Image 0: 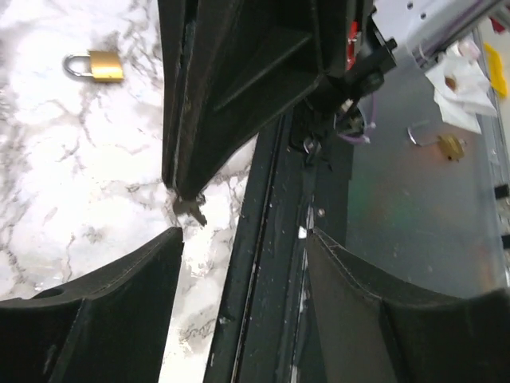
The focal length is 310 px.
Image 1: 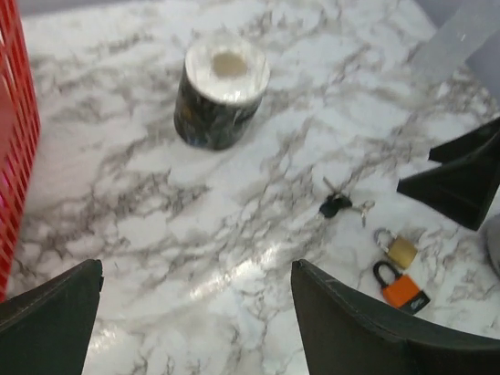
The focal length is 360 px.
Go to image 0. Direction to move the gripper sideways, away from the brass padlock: right.
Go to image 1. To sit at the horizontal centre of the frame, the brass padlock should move left.
